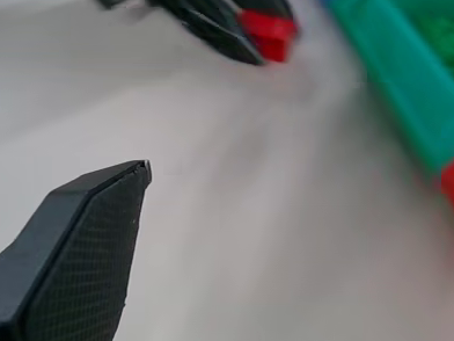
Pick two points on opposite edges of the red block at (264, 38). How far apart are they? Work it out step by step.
True size ≈ 2.2 cm
Edges: (261, 55), (270, 16)
Size in the image = sqrt((270 - 261)^2 + (55 - 16)^2) = 40 px
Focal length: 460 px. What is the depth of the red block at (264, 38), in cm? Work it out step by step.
Depth = focal length * true size / size in the image = 460 * 2.2 / 40 = 25.3 cm
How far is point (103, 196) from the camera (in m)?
0.077
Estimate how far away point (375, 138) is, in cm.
23.2
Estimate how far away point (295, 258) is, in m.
0.187
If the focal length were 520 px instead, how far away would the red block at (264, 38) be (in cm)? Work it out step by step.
Depth = focal length * true size / size in the image = 520 * 2.2 / 40 = 28.6 cm
